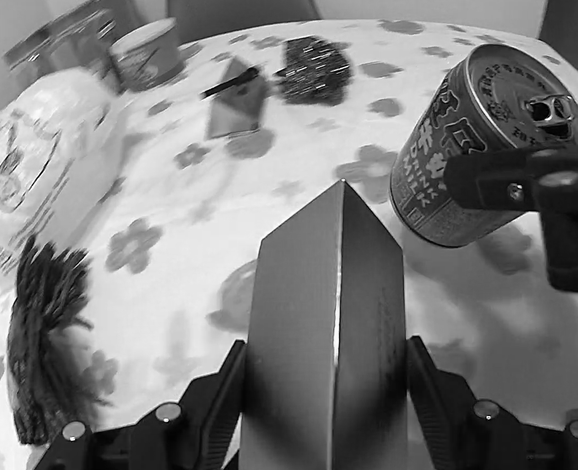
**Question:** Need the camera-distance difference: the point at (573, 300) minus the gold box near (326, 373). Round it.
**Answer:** ~4 in

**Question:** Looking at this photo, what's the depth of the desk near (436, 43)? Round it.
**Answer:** ~17 in

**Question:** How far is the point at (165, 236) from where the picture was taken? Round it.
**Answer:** ~10 in

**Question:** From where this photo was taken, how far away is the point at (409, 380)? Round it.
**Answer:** ~4 in

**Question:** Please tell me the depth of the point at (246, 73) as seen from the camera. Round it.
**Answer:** ~13 in

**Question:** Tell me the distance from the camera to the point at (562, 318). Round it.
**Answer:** ~7 in

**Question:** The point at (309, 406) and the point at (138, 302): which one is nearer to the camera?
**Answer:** the point at (309, 406)

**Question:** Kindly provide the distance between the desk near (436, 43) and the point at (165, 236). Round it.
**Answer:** ~18 in

